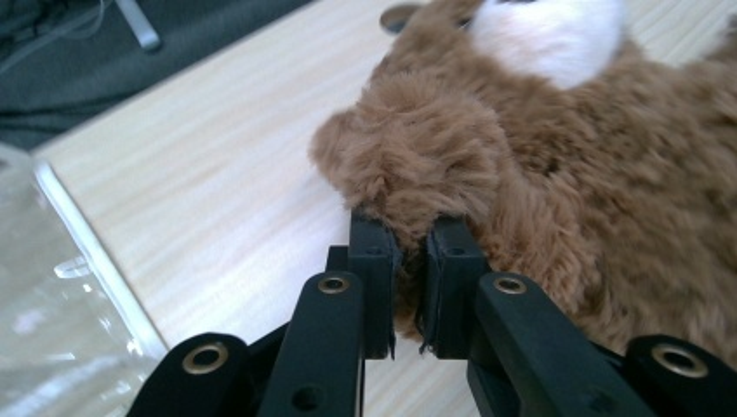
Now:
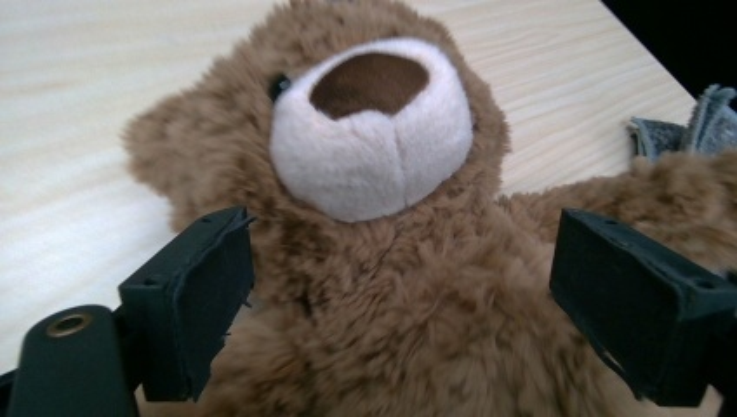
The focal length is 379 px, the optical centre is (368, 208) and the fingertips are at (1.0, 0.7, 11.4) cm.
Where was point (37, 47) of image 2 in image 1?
[189, 148]
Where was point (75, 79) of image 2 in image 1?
[224, 161]
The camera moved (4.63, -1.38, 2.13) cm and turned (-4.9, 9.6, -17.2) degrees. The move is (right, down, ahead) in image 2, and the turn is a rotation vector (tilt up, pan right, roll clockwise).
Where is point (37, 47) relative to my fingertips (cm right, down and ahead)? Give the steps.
In image 1: (189, 148)
Lens distortion: small
With the camera's turn undone = (189, 148) rotated by (4.9, -9.6, 17.2) degrees = (134, 40)
Shift in x = 134 - 37 = 97 px
Pixels from centre = 134 - 368 = -234 px
Depth = (focal length × move right - pixels from centre × move ahead) / shift = (379 × 4.63 - (-234) × 2.13) / 97 = (1754.77 - (-498.42)) / 97 = 2253.19 / 97 = 23.2 cm
Right of the camera ≈ -20.5 cm
Down from the camera ≈ -10.0 cm
Offset = (right, down, depth) - fingertips = (-20.5, -10.0, 23.2) - (1.0, 0.7, 11.4) = (-21.5, -10.7, 11.8) cm
Between the fingers? no
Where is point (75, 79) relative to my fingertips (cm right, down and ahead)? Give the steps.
In image 1: (224, 161)
Lens distortion: small
With the camera's turn undone = (224, 161) rotated by (4.9, -9.6, 17.2) degrees = (171, 68)
Shift in x = 171 - 75 = 96 px
Pixels from centre = 171 - 368 = -197 px
Depth = (focal length × move right - pixels from centre × move ahead) / shift = (379 × 4.63 - (-197) × 2.13) / 96 = (1754.77 - (-419.61)) / 96 = 2174.38 / 96 = 22.6 cm
Right of the camera ≈ -17.7 cm
Down from the camera ≈ -7.8 cm
Offset = (right, down, depth) - fingertips = (-17.7, -7.8, 22.6) - (1.0, 0.7, 11.4) = (-18.7, -8.5, 11.2) cm
Between the fingers? no
